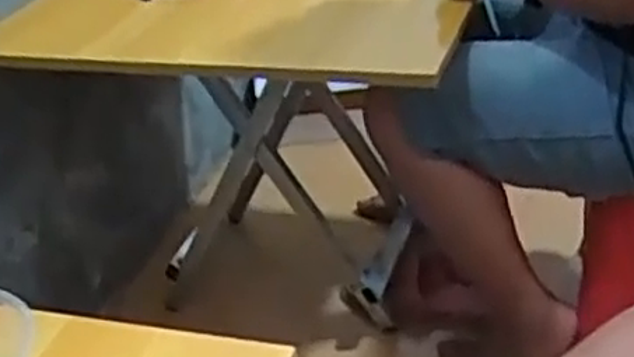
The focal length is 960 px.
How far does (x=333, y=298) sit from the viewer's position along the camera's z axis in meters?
1.539

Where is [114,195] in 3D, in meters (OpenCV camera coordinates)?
(-0.335, 0.028, 1.563)

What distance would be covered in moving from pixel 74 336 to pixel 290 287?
0.941 meters

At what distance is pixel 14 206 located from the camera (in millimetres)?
1275

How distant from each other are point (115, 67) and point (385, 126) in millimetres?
348

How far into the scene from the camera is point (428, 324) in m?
1.367

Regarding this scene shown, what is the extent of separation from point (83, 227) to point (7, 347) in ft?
2.550

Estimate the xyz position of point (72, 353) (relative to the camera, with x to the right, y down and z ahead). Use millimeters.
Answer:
(-161, 115, 616)

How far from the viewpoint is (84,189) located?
1450 mm

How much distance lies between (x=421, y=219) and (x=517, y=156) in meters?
0.346

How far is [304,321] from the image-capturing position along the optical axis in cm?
156.4

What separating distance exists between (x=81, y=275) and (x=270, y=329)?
342 mm

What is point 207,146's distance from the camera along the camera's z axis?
5.691 ft

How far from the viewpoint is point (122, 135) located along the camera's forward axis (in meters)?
1.583

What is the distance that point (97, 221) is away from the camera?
1.425 m

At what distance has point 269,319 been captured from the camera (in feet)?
5.034

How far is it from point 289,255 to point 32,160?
1.446 ft

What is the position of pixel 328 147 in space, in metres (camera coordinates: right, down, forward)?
(0.021, -0.060, 1.918)
